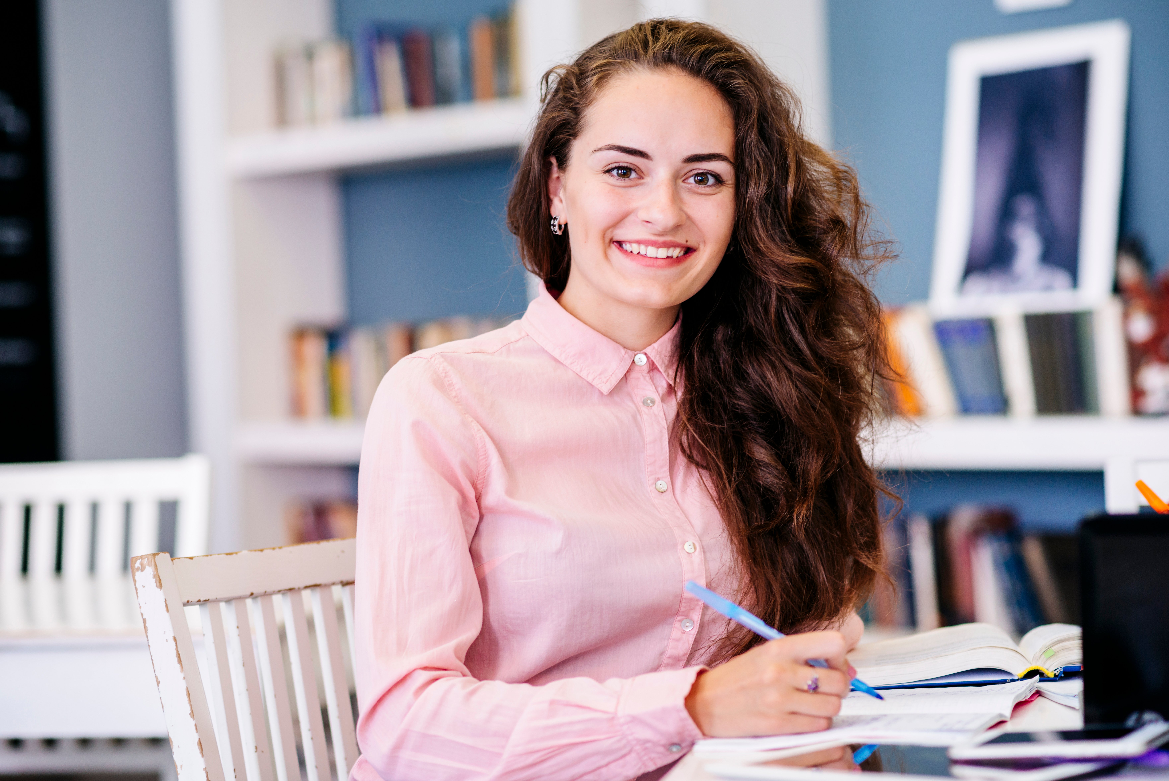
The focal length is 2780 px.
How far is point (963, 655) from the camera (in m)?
2.030
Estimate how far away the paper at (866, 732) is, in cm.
185.3
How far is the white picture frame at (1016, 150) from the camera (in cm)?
294.1
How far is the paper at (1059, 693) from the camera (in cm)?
195.8
